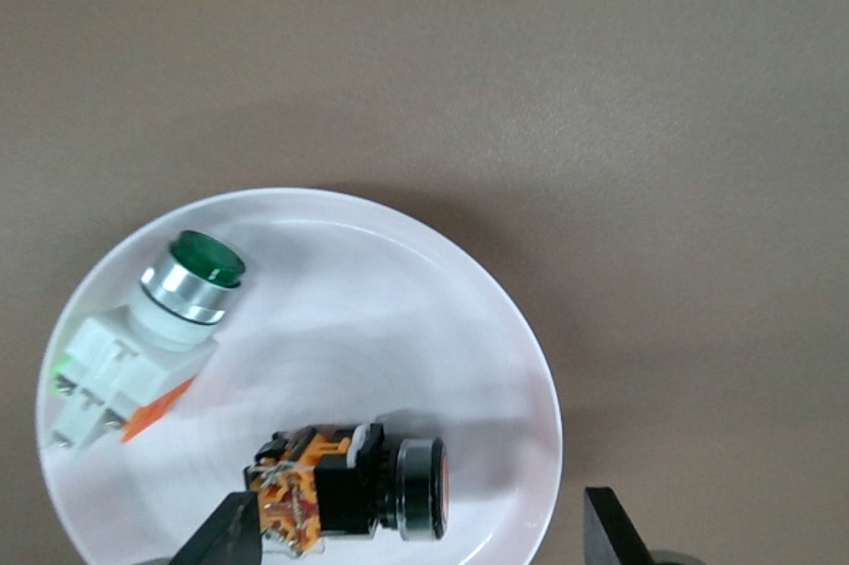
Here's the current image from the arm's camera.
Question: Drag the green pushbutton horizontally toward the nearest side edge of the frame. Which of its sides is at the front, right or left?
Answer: left

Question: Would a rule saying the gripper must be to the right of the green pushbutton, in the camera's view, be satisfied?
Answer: yes

